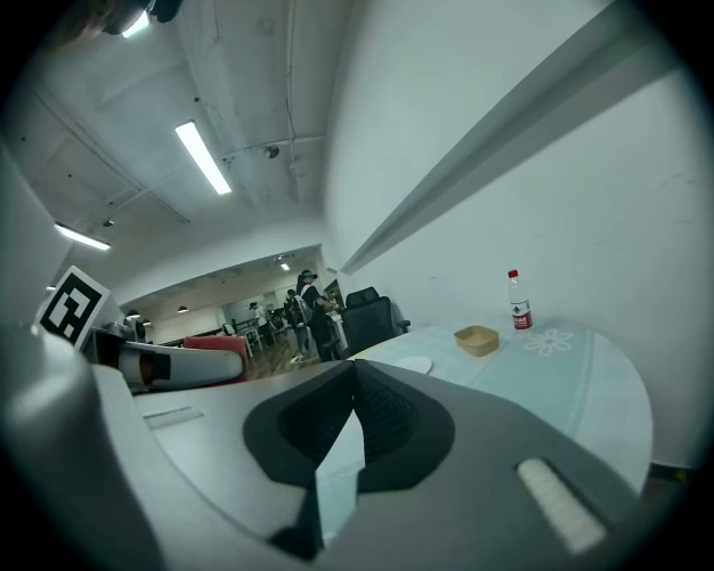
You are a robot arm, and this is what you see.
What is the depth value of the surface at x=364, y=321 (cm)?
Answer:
169.7
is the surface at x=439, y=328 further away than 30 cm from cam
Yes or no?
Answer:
Yes.
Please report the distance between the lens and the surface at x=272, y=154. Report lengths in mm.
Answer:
1642
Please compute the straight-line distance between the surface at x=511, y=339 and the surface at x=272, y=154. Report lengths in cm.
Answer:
264.1
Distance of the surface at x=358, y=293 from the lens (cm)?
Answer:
183.9
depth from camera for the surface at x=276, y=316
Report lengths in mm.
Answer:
4817
